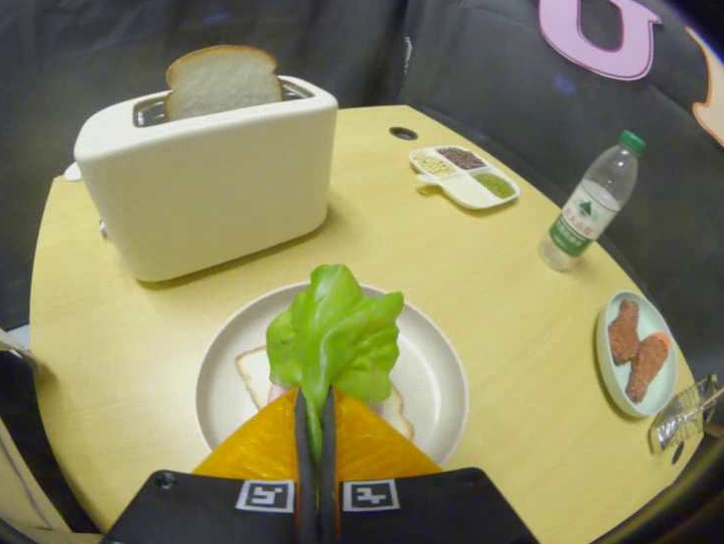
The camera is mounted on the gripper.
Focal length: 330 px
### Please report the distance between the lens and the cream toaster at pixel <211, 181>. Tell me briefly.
Its depth is about 20.9cm.

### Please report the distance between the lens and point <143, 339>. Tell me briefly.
Its depth is about 23.0cm.

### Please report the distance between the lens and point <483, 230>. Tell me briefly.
Its depth is about 40.7cm.

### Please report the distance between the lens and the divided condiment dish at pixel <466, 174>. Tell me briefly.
Its depth is about 45.7cm.

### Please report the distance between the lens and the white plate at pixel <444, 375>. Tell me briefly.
Its depth is about 24.2cm.

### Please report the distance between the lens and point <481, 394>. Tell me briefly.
Its depth is about 26.4cm.

